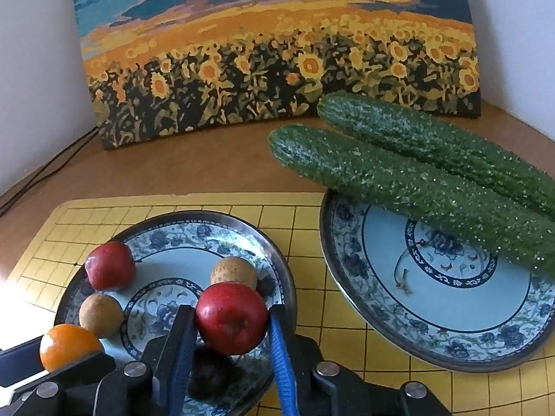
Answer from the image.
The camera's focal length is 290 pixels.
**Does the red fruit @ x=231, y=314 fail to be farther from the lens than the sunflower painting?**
Yes

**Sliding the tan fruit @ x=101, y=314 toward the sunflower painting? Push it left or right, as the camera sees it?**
Right

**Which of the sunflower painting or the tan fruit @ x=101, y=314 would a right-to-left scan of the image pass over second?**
The tan fruit

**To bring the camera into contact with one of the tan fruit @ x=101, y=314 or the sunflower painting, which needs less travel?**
The tan fruit

